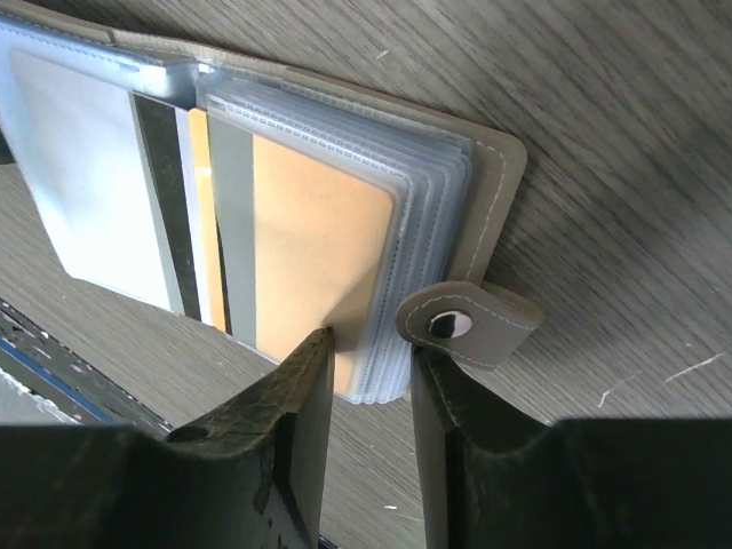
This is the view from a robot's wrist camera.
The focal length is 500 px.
From where the picture was taken, the surface at 176,145 is about 13cm away.
The estimated depth of the surface at 235,323 from the camera is 16cm.
Checking the surface at 220,292 against the surface at 630,340, the one with less depth is the surface at 630,340.
From the look of it, the surface at 236,146 is 12cm from the camera.
A straight line from the surface at 220,292 to the surface at 671,304 would be 13cm long.
